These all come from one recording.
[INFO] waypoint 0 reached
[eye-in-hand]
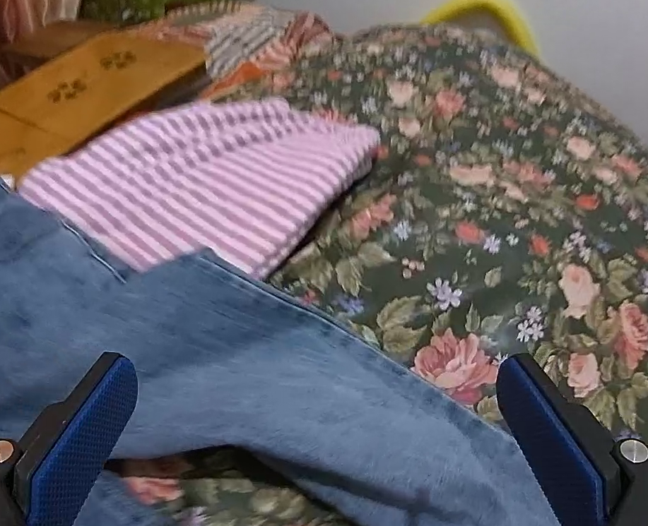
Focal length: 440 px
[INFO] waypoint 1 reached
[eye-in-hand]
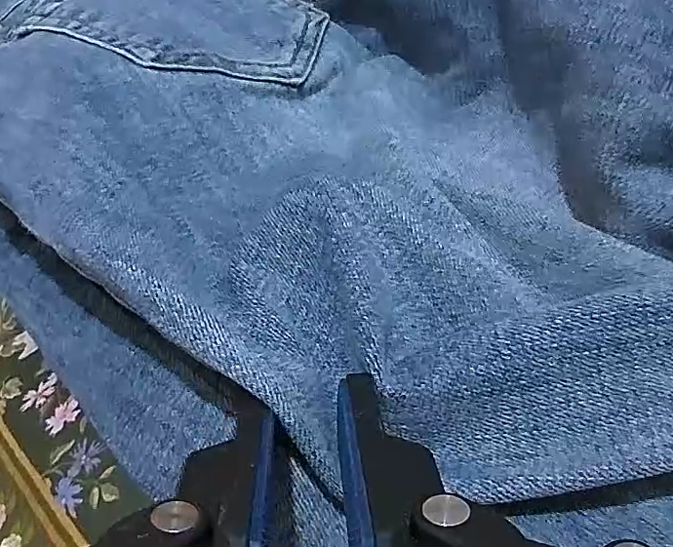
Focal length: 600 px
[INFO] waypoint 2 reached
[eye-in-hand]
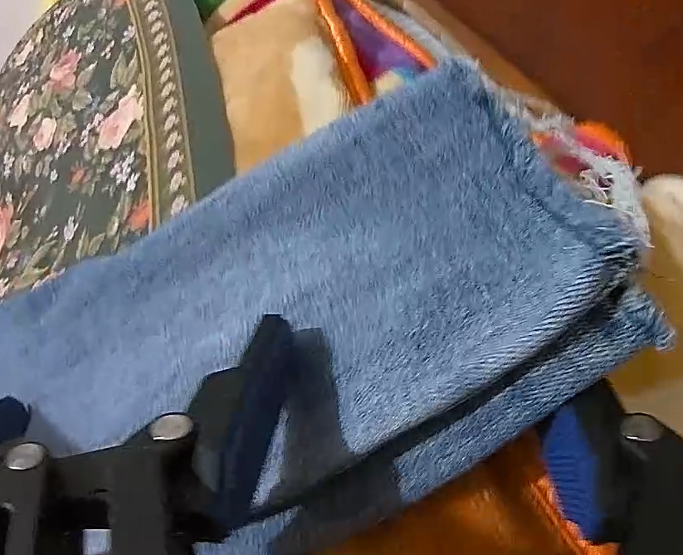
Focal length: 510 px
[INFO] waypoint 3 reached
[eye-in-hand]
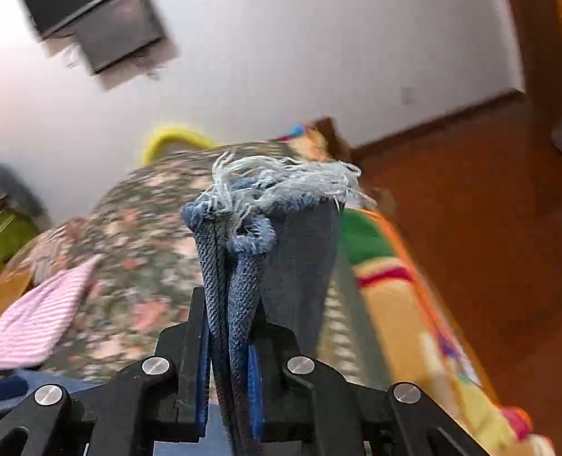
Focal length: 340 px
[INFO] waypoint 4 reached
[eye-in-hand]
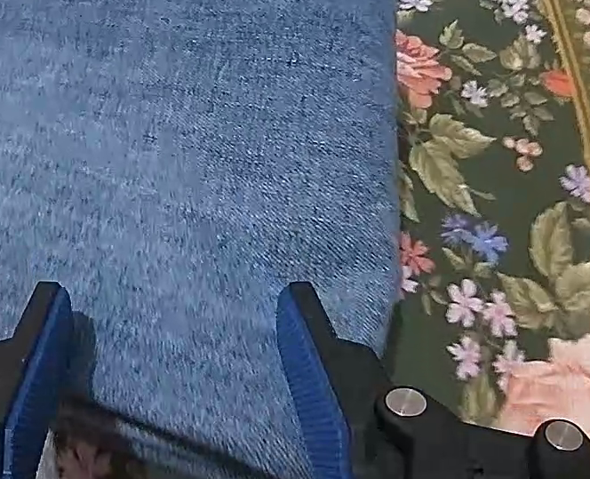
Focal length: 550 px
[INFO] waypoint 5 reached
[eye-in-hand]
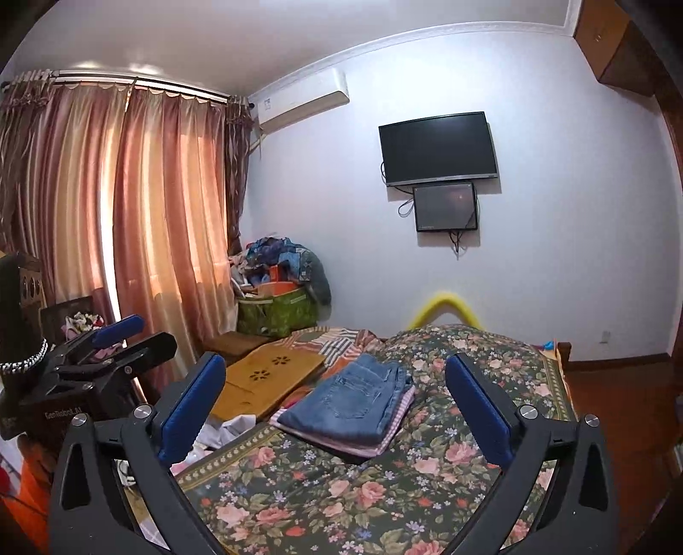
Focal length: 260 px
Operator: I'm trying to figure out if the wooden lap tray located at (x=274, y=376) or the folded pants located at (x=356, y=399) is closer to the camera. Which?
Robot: The folded pants.
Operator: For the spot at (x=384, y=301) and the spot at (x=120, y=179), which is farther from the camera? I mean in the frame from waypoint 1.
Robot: The spot at (x=120, y=179).
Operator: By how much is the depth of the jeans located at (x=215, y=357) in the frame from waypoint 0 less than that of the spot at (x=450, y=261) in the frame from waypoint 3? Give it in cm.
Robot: 79.9 cm.
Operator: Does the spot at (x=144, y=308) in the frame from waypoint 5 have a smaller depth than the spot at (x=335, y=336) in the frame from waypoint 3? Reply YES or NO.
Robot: NO.
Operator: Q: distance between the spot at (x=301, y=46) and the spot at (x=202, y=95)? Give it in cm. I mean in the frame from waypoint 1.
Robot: 4.7 cm.
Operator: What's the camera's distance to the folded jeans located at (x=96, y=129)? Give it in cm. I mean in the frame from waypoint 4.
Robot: 14.5 cm.
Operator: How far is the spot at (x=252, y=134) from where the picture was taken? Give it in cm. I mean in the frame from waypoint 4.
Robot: 14.1 cm.
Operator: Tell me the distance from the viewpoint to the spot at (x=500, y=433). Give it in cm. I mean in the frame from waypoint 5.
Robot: 6.8 cm.
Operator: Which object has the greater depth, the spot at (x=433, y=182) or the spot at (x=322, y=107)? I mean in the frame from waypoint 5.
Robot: The spot at (x=322, y=107).
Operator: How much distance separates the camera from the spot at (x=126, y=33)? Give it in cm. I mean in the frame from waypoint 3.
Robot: 123.4 cm.
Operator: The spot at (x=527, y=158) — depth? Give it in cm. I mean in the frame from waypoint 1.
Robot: 16.2 cm.
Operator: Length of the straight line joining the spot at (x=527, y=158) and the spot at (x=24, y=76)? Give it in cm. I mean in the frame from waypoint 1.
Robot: 17.4 cm.
